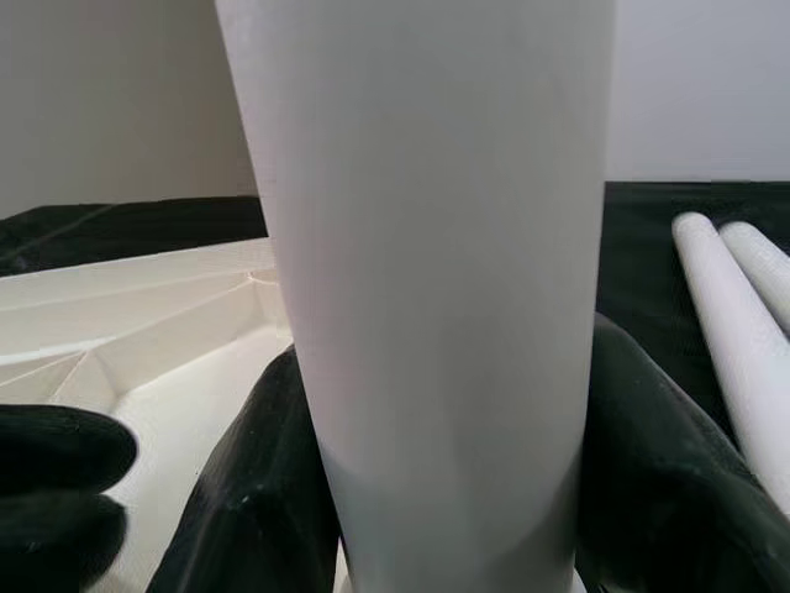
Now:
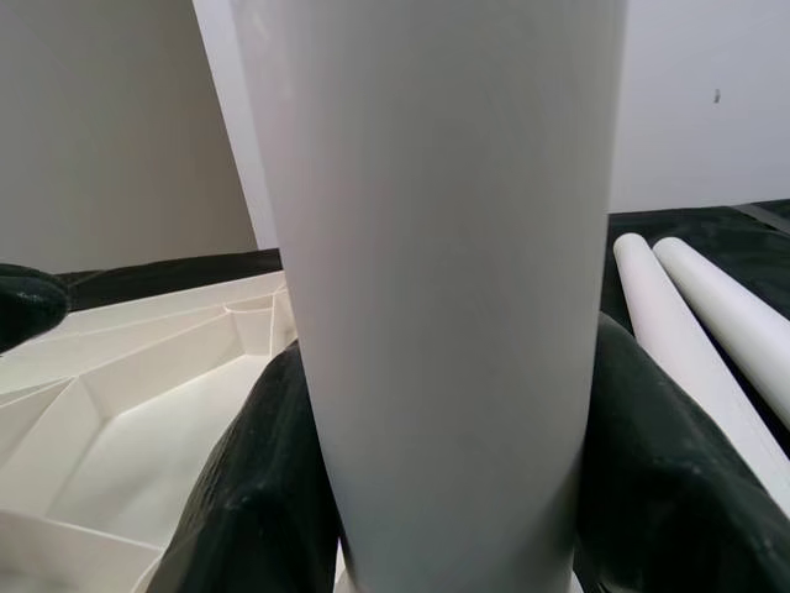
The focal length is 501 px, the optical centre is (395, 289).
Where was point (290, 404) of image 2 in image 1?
on the gripper
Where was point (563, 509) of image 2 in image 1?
on the gripper
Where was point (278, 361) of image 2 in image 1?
on the gripper
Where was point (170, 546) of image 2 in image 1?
on the gripper
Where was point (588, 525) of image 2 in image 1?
on the gripper
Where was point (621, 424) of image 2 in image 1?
on the gripper
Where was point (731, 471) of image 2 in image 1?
on the gripper
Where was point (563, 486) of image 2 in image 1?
on the gripper
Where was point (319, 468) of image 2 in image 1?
on the gripper
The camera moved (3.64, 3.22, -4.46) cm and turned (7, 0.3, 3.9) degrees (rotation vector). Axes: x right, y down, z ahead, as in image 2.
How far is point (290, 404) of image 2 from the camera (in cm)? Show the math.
In image 1: it moves with the camera, so can't triangulate
Depth by eye ≈ 6.3 cm
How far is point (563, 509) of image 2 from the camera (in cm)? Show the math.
In image 1: it moves with the camera, so can't triangulate
Depth by eye ≈ 6.2 cm
